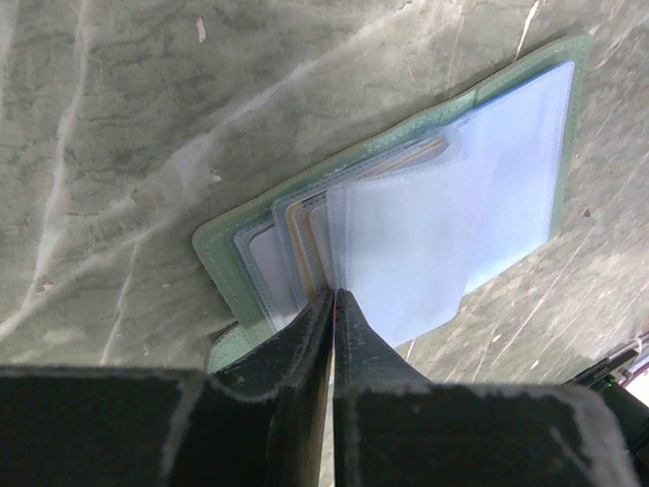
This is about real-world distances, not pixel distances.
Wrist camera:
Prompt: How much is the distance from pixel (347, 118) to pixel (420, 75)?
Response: It comes to 2.8 cm.

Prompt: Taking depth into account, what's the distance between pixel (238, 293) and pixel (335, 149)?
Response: About 5.3 cm apart.

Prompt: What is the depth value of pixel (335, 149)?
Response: Around 13.2 cm.

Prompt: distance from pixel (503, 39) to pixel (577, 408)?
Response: About 14.3 cm apart.

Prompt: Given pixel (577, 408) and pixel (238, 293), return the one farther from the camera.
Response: Pixel (238, 293) is farther.

